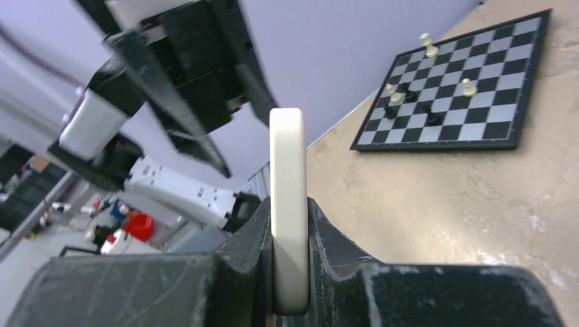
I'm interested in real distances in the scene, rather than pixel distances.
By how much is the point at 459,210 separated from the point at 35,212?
1.281m

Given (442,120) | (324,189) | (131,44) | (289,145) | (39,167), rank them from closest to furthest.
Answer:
(289,145) → (131,44) → (442,120) → (324,189) → (39,167)

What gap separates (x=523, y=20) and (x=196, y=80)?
63.7 centimetres

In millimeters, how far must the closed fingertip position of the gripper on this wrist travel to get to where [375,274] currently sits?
116

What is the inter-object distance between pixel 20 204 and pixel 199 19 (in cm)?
325.0

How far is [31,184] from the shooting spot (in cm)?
264.3

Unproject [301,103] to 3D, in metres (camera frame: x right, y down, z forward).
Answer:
(0.018, -0.177, 0.814)

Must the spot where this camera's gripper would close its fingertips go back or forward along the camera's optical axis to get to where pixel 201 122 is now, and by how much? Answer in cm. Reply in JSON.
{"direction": "forward", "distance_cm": 11.4}

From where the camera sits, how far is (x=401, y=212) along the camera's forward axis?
509 mm

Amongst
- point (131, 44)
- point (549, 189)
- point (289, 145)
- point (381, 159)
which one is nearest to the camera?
point (289, 145)

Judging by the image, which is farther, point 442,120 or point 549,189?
point 442,120

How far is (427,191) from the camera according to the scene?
50.1 cm

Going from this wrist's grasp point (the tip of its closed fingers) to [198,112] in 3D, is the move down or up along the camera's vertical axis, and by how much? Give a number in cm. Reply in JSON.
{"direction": "up", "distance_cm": 7.4}

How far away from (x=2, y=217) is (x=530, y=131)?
337.7 cm

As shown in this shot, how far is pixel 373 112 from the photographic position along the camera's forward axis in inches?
27.32

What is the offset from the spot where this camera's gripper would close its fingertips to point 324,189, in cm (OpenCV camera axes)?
(7.0, 2.4, 52.9)

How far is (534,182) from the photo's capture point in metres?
0.400

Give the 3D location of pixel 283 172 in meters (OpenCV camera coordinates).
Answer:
(-0.004, 0.001, 0.094)

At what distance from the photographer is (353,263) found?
7.2 centimetres

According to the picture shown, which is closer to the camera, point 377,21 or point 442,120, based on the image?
point 442,120

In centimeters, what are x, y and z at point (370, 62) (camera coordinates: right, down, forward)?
(20.1, -28.1, 78.7)

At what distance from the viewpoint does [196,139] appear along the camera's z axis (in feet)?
0.688

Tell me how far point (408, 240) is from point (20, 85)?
0.914 m

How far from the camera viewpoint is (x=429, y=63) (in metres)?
0.668

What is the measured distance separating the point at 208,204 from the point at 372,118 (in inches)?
15.94

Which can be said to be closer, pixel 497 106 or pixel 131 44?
pixel 131 44

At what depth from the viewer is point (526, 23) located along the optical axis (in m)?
0.548
